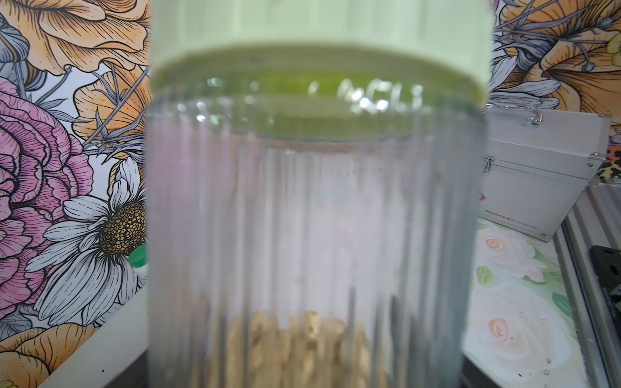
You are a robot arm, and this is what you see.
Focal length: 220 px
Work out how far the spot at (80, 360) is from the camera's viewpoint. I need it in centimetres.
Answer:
About 38.9 centimetres.
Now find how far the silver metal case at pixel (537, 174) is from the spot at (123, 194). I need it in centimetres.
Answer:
Best guess: 75.3 centimetres.
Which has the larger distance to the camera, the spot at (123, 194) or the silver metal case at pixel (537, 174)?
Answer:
The spot at (123, 194) sits farther back.
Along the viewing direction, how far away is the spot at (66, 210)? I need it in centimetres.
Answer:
About 37.2 centimetres from the camera.
